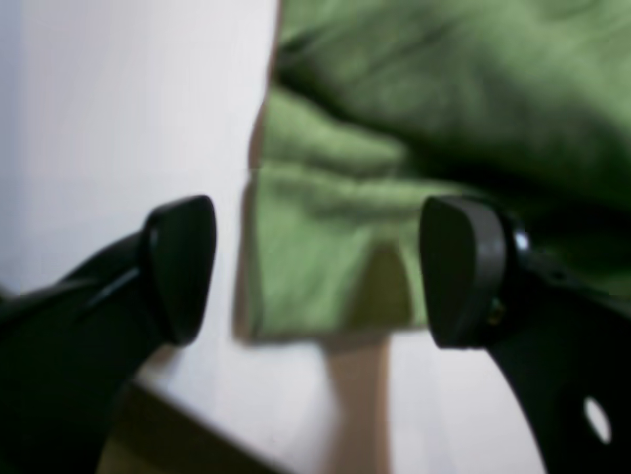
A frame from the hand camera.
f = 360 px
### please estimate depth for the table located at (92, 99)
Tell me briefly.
Seen from the camera, the table located at (92, 99) lies at a depth of 13.8 centimetres.

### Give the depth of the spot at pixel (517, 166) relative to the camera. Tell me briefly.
The spot at pixel (517, 166) appears at a camera distance of 14.5 centimetres.

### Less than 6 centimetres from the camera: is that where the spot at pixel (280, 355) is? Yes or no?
No

